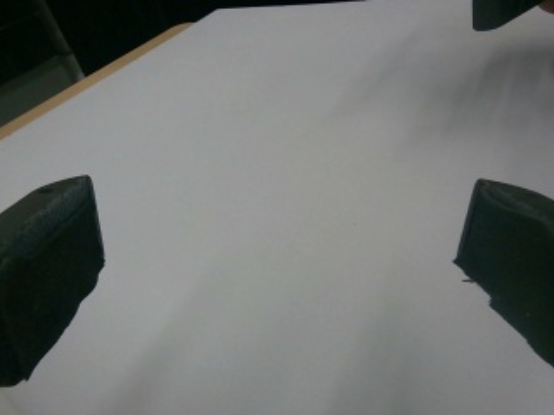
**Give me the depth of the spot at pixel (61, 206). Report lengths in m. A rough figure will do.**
It's 0.07 m away.

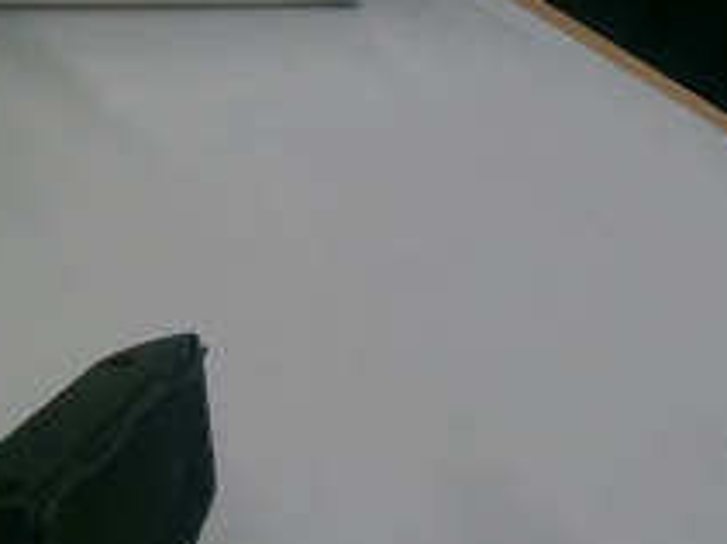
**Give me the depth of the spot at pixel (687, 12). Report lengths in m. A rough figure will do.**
It's 1.43 m away.

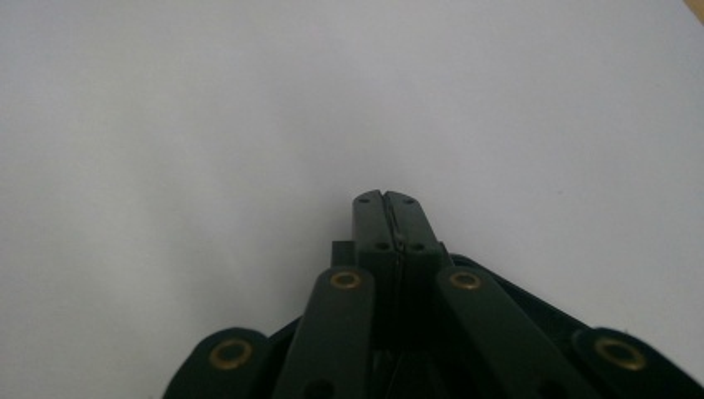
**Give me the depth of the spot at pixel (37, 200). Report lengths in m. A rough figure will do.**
It's 0.09 m away.

